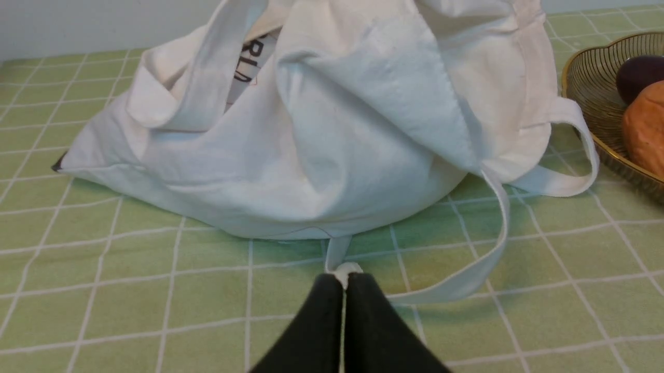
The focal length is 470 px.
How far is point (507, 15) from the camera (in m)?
0.366
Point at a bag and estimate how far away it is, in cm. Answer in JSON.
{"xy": [337, 155], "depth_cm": 23.2}
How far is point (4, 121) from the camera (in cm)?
43.1
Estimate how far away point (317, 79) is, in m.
0.225
